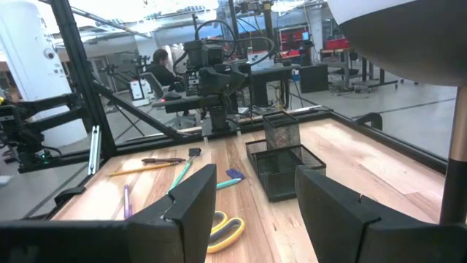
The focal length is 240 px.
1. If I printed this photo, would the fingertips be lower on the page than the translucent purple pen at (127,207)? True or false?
False.
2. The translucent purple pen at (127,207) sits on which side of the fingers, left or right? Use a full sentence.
To line up with the translucent purple pen at (127,207), the gripper must shift left.
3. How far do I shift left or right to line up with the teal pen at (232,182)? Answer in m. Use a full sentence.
With respect to the gripper tips, the lateral displacement of the teal pen at (232,182) is 0.014 m left.
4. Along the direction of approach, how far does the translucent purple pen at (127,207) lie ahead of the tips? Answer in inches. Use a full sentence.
In the gripper's forward direction, the gap from the tips to the translucent purple pen at (127,207) measures 11.0 in.
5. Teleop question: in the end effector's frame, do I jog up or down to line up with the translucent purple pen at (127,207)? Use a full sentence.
In the gripper's frame, pointing straight at the translucent purple pen at (127,207) requires the gripper to move down.
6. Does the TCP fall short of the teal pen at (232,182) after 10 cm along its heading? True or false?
True.
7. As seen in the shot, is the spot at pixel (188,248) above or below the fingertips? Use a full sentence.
In the shot, the spot at pixel (188,248) is below the fingertips.
